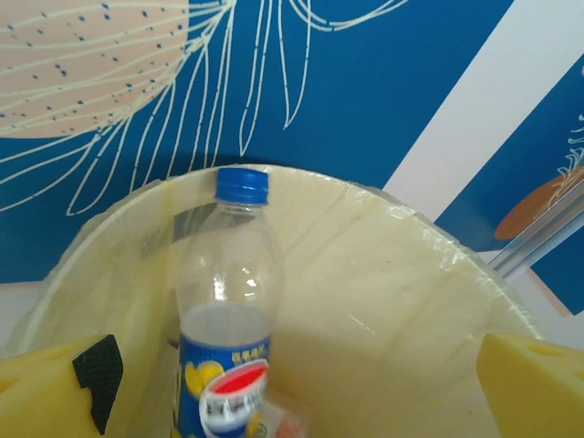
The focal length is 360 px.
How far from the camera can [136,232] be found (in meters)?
0.181

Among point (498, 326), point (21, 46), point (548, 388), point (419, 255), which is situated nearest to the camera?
point (548, 388)

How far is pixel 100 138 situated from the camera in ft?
0.735

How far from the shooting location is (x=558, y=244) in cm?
58.5

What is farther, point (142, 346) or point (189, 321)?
point (142, 346)

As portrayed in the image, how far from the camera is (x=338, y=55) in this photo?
0.238 meters

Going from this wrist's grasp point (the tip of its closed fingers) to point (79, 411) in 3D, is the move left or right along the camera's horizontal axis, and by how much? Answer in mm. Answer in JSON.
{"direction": "left", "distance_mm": 48}

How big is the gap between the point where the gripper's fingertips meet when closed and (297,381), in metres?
0.289

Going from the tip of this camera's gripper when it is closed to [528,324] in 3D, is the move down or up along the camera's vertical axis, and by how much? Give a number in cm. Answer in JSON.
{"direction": "down", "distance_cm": 3.0}

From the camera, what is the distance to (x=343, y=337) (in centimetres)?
31.4

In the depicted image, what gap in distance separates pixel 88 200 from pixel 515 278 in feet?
2.238

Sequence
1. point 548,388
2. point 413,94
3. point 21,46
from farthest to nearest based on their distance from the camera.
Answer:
point 413,94, point 21,46, point 548,388

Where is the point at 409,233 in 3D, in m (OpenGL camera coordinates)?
(0.085, -0.011, -0.260)

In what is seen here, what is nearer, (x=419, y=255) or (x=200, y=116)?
(x=200, y=116)

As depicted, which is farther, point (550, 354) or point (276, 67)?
point (276, 67)

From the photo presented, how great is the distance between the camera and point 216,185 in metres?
0.203

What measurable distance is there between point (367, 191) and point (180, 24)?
157 mm

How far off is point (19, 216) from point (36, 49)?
12.3 cm

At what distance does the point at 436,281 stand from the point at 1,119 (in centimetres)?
28.9

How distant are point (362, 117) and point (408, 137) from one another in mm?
61

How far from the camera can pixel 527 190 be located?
488 mm

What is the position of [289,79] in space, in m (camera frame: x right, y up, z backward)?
(-0.002, 0.093, -0.240)

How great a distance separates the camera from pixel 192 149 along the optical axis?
0.833ft

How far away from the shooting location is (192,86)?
8.66 inches

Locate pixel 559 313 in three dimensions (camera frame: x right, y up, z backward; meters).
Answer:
(0.439, -0.156, -0.583)

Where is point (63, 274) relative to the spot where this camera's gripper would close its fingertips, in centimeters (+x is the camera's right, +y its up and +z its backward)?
(-8.7, 1.4, -4.0)

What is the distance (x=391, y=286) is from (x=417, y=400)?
0.291ft
